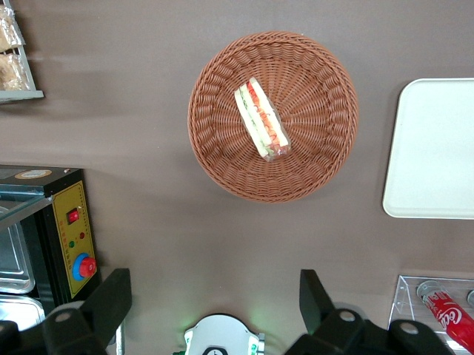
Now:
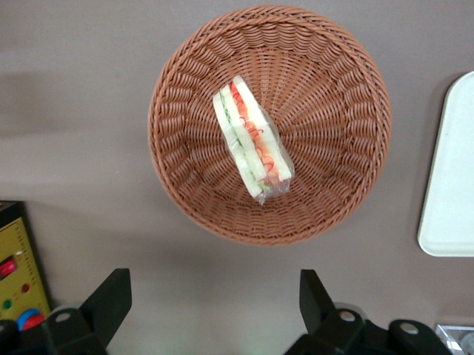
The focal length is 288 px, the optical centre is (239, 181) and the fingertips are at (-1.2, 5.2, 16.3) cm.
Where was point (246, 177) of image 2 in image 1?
[257, 144]
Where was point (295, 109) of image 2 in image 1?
[293, 103]
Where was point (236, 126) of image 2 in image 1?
[251, 112]
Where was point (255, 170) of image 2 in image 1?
[264, 139]
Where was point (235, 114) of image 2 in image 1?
[250, 103]
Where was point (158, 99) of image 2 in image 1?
[197, 92]
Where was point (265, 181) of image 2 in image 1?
[270, 146]
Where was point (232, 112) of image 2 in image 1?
[248, 102]
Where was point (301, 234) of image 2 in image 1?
[294, 194]
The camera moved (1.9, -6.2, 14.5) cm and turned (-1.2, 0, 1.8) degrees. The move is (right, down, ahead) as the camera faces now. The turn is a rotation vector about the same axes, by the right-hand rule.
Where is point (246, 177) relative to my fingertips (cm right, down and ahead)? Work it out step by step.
Same point in image 1: (257, 144)
Lens distortion: small
Corrected for the turn = (257, 144) rotated by (1.2, 0, -1.8) degrees = (256, 137)
Shift in y = 137 - 177 = -40 px
Pixels from centre = 137 - 181 = -44 px
Depth = (focal length * move down - pixels from centre * move ahead) / shift = (288 * (-6.2) - (-44) * 14.5) / (-40) = (-1785.6 - (-638)) / (-40) = -1147.6 / (-40) = 28.7 cm
Right of the camera = (x - centre x) * depth / focal length = (246 - 239) * 28.7 / 288 = 0.7 cm
Down from the camera = (y - centre y) * depth / focal length = (177 - 181) * 28.7 / 288 = -0.4 cm
Offset = (right, down, depth) - fingertips = (0.7, -0.4, 28.7) - (-1.2, 5.2, 16.3) = (1.9, -5.6, 12.4) cm
Would the fingertips close on that exact spot? no
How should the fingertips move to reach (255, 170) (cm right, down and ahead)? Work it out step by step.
Same point in image 1: (264, 139)
Lens distortion: small
Corrected for the turn = (264, 139) rotated by (1.2, 0, -1.8) degrees = (263, 132)
Shift in y = 132 - 170 = -38 px
Pixels from centre = 132 - 181 = -49 px
Depth = (focal length * move down - pixels from centre * move ahead) / shift = (288 * (-6.2) - (-49) * 14.5) / (-38) = (-1785.6 - (-710.5)) / (-38) = -1075.1 / (-38) = 28.3 cm
Right of the camera = (x - centre x) * depth / focal length = (255 - 239) * 28.3 / 288 = 1.6 cm
Down from the camera = (y - centre y) * depth / focal length = (170 - 181) * 28.3 / 288 = -1.1 cm
Offset = (right, down, depth) - fingertips = (1.6, -1.1, 28.3) - (-1.2, 5.2, 16.3) = (2.8, -6.3, 12.0) cm
Would the fingertips close on that exact spot? no
